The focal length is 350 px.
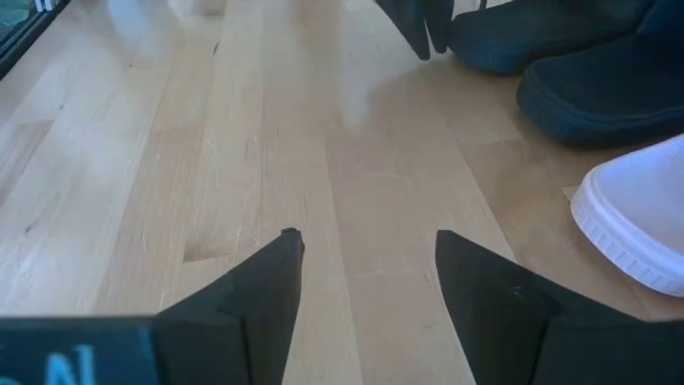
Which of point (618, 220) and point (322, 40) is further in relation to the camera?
point (322, 40)

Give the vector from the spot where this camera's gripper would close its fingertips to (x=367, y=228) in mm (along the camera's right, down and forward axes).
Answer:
(5, 2, 99)

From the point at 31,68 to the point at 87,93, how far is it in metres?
0.105

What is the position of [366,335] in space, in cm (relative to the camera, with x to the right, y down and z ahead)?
(1.2, 6.9, 16.9)

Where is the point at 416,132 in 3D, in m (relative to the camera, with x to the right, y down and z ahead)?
(0.055, -0.046, 0.257)

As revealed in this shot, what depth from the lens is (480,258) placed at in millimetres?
83

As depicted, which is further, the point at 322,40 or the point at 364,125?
the point at 322,40

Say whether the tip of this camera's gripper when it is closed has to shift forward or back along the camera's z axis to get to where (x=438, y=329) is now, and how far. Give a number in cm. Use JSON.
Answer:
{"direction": "forward", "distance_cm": 5.9}

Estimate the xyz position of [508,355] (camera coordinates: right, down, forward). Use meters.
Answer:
(0.033, 0.032, 0.069)

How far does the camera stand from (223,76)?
32.9 cm

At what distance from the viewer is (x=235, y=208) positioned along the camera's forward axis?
22.7 cm

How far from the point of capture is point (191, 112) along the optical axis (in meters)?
0.296

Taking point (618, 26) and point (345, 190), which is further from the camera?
point (618, 26)

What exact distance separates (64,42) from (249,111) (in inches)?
11.62

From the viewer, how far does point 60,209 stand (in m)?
0.239

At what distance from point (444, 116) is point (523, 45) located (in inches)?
3.67

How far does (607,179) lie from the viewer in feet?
0.596

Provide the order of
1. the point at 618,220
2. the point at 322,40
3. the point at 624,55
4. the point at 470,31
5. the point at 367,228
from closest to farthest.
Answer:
the point at 618,220, the point at 367,228, the point at 624,55, the point at 470,31, the point at 322,40

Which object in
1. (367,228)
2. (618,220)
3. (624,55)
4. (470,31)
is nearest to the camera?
(618,220)

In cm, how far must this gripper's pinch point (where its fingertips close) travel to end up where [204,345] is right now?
6.9

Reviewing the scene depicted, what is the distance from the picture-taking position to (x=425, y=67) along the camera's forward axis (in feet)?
1.016

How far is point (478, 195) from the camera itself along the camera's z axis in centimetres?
21.6

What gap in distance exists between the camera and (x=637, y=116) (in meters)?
0.216

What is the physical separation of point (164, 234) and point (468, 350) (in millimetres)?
195

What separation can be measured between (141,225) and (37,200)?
9.2 centimetres

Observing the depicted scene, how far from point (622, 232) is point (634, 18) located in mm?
223

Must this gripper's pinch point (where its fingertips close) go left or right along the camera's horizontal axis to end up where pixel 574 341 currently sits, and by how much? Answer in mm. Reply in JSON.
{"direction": "right", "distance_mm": 25}
